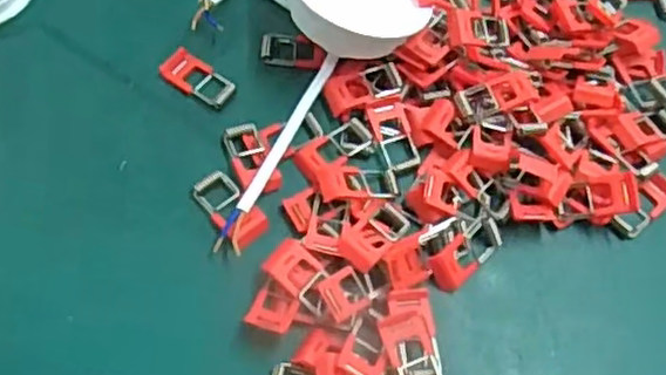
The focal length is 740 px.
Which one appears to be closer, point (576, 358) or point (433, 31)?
point (576, 358)

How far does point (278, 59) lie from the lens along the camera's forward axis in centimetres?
37.3

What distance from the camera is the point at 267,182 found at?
1.085ft

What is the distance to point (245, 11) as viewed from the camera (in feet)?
1.266

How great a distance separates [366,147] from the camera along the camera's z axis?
13.65 inches

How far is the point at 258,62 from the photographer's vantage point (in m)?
0.371

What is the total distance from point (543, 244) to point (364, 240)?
85mm

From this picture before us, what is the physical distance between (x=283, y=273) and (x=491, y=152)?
110 millimetres

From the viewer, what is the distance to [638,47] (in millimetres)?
372

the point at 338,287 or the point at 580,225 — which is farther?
the point at 580,225

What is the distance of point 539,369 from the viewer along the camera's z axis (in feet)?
1.034

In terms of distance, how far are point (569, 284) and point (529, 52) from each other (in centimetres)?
11.5

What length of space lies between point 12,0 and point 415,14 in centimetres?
20.2

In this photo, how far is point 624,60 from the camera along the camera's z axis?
379 millimetres

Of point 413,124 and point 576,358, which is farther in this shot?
point 413,124

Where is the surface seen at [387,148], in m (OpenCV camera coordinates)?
(0.026, -0.019, 0.351)

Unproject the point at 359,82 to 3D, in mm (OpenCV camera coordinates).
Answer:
(13, -51, 360)

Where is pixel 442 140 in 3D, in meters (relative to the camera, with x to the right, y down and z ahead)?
(0.051, -0.022, 0.345)

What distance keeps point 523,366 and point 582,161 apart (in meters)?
0.097

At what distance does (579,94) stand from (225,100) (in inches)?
6.68

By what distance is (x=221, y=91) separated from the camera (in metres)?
0.359
